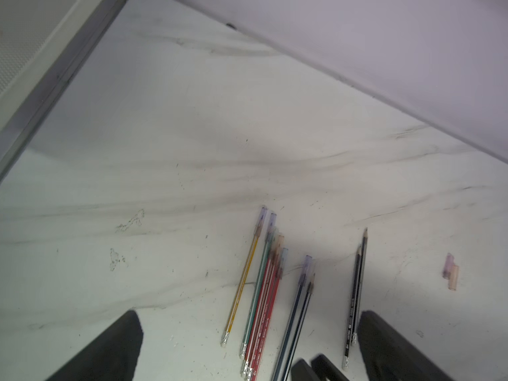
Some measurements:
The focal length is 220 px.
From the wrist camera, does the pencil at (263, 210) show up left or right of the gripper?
right
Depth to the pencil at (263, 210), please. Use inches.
15.0
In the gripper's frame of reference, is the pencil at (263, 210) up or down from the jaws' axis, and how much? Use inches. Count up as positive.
-4.1
